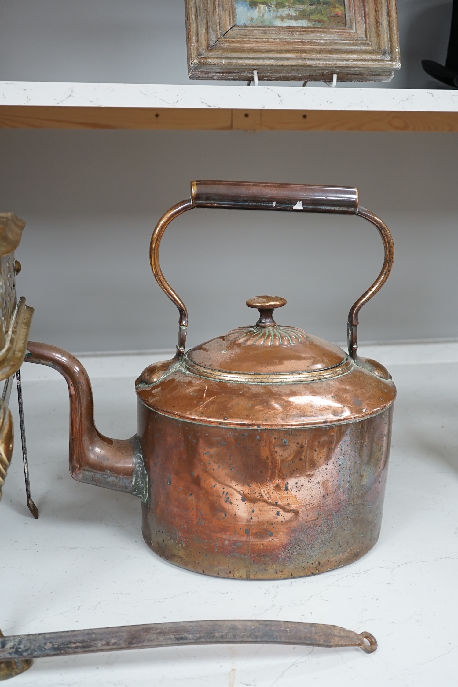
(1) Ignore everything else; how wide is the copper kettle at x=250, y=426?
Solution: It measures about 0.286 m.
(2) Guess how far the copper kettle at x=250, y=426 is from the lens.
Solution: About 0.749 m.
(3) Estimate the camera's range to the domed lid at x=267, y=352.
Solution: The depth is 0.799 m.
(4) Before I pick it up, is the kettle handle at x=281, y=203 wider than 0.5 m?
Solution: nope
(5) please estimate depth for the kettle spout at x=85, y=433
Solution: Roughly 0.817 m.
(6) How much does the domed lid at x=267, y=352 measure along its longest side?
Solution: It measures roughly 0.128 m.
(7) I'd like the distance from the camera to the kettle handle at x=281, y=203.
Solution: 0.813 m.
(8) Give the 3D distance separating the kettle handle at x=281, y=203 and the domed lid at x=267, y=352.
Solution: Just about 0.121 m.
